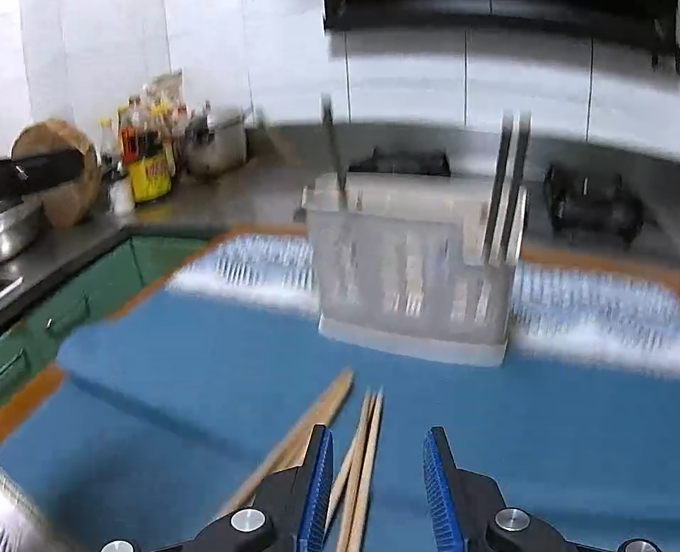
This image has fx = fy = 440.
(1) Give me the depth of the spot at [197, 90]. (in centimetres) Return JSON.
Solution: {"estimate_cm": 133.5}
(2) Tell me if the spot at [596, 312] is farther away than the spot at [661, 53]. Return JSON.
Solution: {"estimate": false}
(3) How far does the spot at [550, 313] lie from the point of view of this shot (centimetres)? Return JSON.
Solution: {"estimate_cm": 44.0}
